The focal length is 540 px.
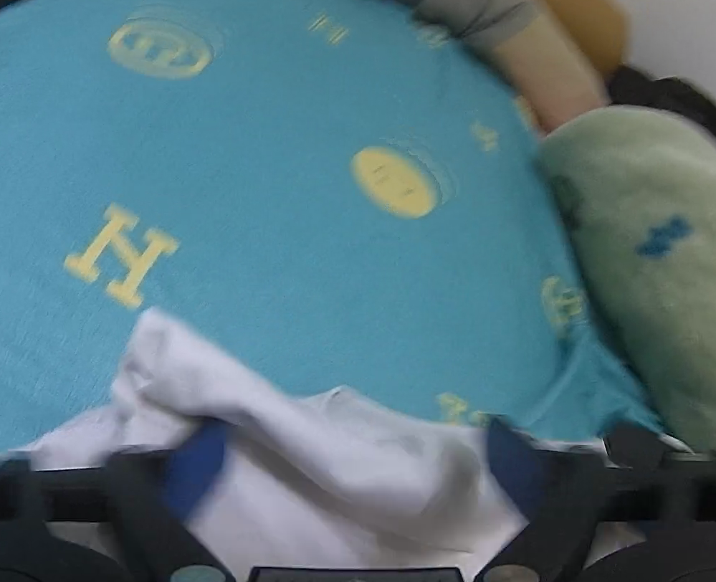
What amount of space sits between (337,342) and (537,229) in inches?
11.59

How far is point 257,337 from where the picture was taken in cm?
25.4

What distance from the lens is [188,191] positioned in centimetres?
28.4

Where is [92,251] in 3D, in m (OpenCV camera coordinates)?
(-0.125, -0.019, 0.229)

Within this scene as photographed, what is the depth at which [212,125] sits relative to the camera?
0.33 metres

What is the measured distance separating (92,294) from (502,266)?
30.5 centimetres

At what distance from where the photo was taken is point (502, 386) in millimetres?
329

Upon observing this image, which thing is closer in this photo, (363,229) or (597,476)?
(597,476)

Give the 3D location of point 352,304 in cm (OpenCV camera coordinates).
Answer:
(-0.3, 0.8, 30.0)

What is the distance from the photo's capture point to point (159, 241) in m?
0.25

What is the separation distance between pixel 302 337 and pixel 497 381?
5.32 inches

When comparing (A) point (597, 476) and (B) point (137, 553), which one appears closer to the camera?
(B) point (137, 553)

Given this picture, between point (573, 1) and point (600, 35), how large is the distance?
9.1 centimetres

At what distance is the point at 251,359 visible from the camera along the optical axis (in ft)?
0.80

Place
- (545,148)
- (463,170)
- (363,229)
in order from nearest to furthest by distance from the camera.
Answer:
1. (363,229)
2. (463,170)
3. (545,148)

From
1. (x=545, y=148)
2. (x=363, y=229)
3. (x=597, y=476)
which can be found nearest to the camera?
(x=597, y=476)

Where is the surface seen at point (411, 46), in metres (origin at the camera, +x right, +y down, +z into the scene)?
(0.063, -0.288, 0.583)

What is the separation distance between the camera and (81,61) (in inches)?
11.75

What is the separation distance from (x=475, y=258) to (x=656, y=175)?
205 mm

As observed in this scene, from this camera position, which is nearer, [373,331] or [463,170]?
[373,331]

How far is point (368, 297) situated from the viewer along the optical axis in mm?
312

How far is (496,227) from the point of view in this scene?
444mm

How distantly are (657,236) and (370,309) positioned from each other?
0.29 m
